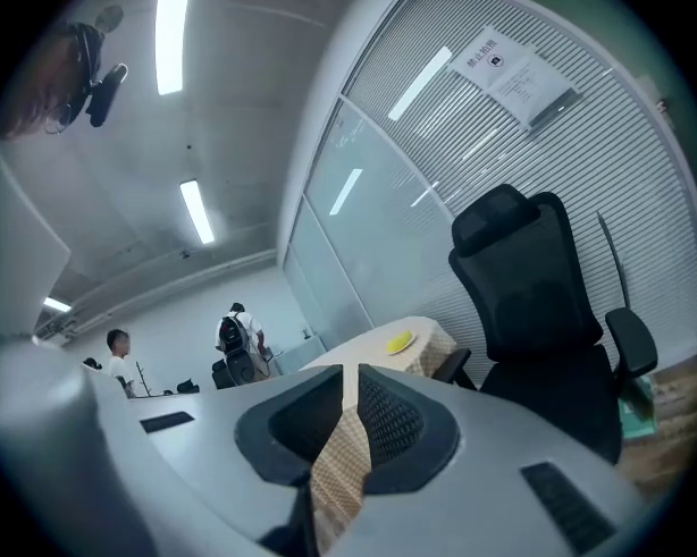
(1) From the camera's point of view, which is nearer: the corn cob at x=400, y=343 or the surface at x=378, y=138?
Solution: the corn cob at x=400, y=343
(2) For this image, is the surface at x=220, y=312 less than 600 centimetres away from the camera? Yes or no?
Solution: yes
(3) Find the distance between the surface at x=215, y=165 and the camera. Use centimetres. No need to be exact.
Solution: around 186 centimetres
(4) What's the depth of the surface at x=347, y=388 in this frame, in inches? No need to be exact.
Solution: around 21 inches
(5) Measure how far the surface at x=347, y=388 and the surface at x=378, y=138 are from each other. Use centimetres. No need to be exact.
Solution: around 134 centimetres
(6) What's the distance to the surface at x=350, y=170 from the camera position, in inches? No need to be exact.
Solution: around 47 inches
